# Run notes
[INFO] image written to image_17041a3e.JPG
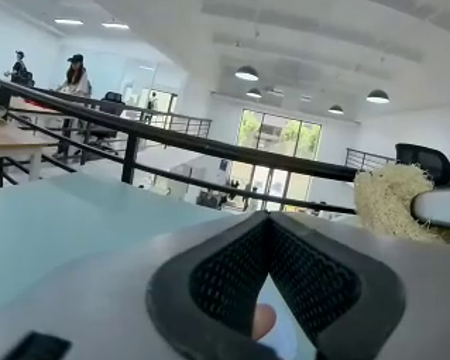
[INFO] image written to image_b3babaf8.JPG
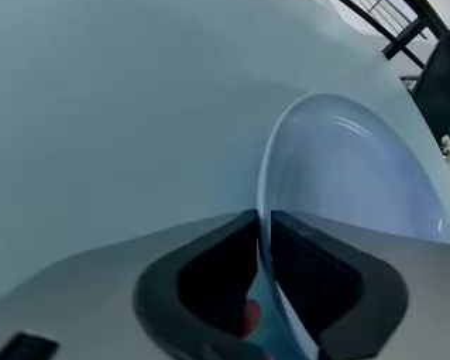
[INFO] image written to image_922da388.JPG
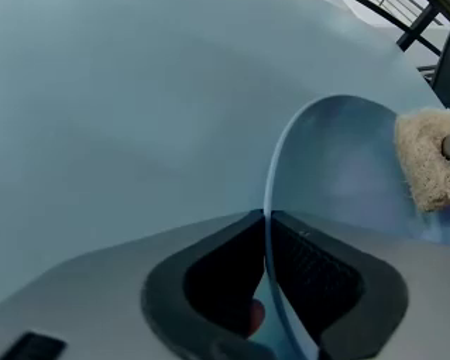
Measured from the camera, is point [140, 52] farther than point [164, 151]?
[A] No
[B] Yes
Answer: [B] Yes
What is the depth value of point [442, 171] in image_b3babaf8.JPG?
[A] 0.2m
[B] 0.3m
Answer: [B] 0.3m
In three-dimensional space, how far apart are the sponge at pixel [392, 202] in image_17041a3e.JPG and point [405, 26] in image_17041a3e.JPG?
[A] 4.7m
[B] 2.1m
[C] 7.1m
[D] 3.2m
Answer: [A] 4.7m
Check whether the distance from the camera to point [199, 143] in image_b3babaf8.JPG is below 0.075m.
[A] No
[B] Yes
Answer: [A] No
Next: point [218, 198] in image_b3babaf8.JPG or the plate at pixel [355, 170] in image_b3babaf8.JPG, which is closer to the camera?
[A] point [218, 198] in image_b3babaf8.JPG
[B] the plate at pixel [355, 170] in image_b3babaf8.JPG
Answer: [A] point [218, 198] in image_b3babaf8.JPG
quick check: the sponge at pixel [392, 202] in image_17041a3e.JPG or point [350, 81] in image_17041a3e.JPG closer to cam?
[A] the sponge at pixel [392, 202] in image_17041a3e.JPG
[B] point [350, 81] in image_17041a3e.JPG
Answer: [A] the sponge at pixel [392, 202] in image_17041a3e.JPG
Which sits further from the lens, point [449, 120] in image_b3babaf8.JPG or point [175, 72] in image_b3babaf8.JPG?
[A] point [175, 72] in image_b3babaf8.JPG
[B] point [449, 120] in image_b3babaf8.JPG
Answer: [B] point [449, 120] in image_b3babaf8.JPG
